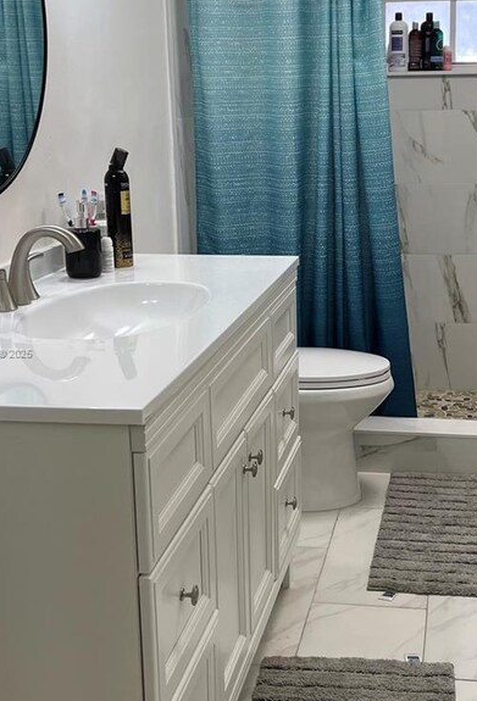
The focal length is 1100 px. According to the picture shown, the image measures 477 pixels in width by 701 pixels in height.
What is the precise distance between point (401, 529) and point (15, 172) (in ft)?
5.10

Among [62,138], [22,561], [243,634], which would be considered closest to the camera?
[22,561]

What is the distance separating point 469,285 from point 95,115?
6.57 ft

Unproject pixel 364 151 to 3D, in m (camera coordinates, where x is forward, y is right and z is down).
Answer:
(3.52, 0.40, -0.64)

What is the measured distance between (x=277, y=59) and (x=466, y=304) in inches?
53.6

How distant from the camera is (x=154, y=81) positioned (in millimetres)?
3366

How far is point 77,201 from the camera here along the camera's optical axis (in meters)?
2.61

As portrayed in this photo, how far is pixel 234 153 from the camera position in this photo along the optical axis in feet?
11.8

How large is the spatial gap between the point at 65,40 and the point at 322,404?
49.8 inches

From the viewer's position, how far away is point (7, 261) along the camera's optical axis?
2275 mm

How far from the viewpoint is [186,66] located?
365 cm

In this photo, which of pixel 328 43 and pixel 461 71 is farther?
pixel 461 71

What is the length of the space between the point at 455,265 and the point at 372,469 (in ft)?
3.57

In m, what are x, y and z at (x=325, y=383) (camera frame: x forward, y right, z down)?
(3.20, 0.25, 0.10)

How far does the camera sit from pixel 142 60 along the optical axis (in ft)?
10.6

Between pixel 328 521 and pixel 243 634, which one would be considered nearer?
pixel 243 634

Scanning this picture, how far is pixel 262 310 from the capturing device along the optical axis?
226 cm

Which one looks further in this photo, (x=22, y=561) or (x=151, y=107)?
(x=151, y=107)

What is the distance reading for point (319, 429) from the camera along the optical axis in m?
3.26

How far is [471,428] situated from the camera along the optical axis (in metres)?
3.56

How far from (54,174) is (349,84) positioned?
1.30 metres

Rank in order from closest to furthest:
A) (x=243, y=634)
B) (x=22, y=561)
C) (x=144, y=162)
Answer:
(x=22, y=561)
(x=243, y=634)
(x=144, y=162)

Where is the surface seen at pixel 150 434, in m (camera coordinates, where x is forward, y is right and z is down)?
(1.49, -0.12, 0.11)
